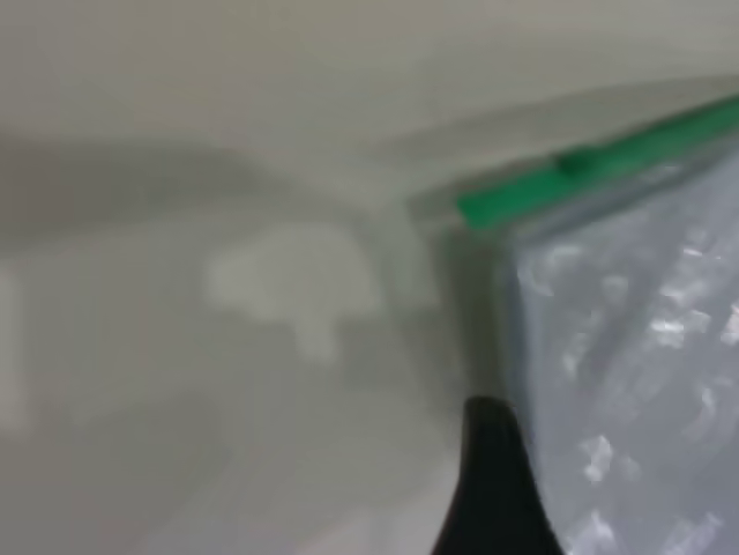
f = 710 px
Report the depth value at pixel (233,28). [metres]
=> 0.212 metres
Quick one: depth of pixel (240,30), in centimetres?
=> 21.3 centimetres
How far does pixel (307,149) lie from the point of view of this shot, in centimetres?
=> 22.3 centimetres
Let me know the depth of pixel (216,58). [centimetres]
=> 21.1 centimetres
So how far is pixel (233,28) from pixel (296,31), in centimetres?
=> 1.9 centimetres
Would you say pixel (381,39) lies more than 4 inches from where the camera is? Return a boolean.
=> true
